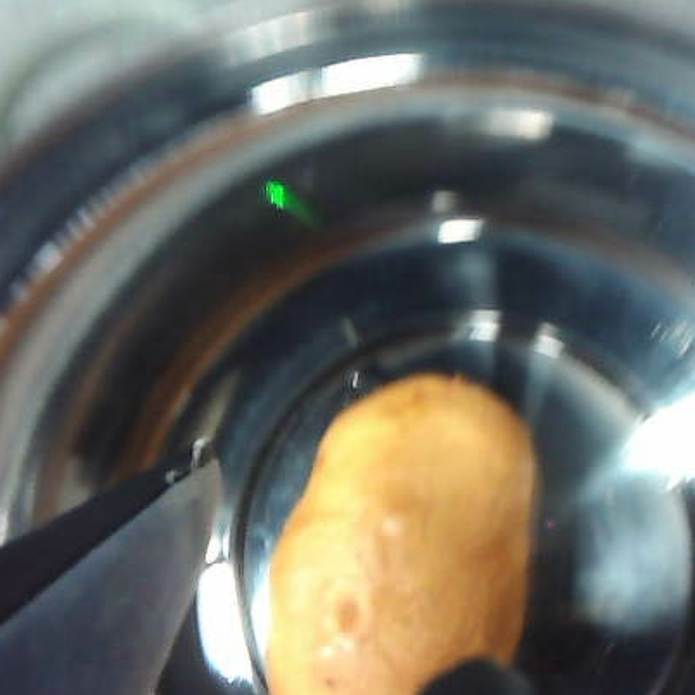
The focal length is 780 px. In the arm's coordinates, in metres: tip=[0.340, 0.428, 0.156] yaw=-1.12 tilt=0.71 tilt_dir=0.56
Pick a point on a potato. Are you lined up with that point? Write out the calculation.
Potato: pixel (403, 548)
Where the gripper would land if lowered vertically: (476, 484)
Error right in the image ≈ -0.014 m
Error up in the image ≈ -0.013 m
Image right, in the arm's axes = (cos(yaw), sin(yaw)) = (cos(-1.12), sin(-1.12)) = (0.436, -0.900)
Image up, in the arm's axes = (-sin(yaw), cos(yaw)) = (0.900, 0.436)
Move = error right * image right + error up * image up = -0.014 * (0.436, -0.900) + (-0.013) * (0.900, 0.436) = (-0.018, 0.007) m
Goal = tip + move = (0.340, 0.428) + (-0.018, 0.007) = (0.322, 0.435) m
Distance to move = sqrt((-0.018)^2 + 0.007^2) = 0.019 m
Lined up (within 0.02 m)? 0.019 < 0.02, so yes
